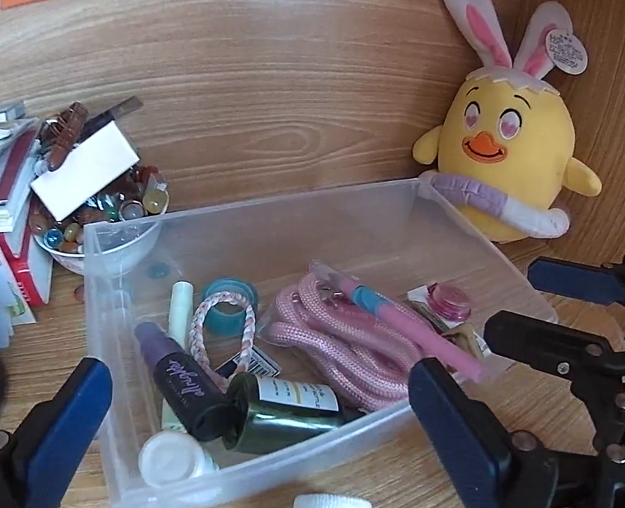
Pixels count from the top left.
Operator: what is distance of the spot at <551, 282> to the camera
(Unit: cm) Round it.
Robot: 18
Operator: what is distance of the bead bowl @ <105, 229> to the camera
(Unit: cm) Round it.
Robot: 20
Operator: what is distance of the green bottle @ <292, 410> to the camera
(Unit: cm) Round it.
Robot: 16
Operator: what is distance of the spot at <171, 424> to the camera
(Unit: cm) Round it.
Robot: 16
Operator: what is distance of the spot at <236, 108> to the camera
(Unit: cm) Round it.
Robot: 30
